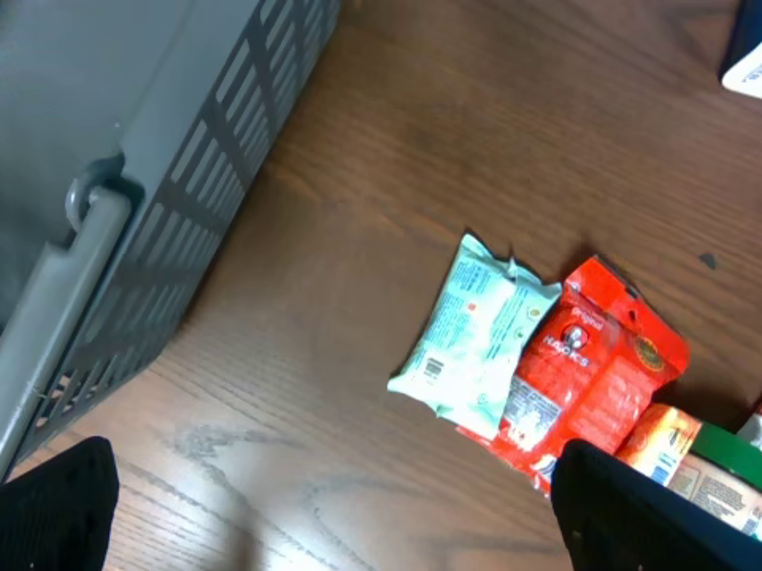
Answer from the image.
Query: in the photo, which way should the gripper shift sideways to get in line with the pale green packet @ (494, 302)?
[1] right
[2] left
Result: [1] right
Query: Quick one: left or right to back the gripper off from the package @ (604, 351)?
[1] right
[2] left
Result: [2] left
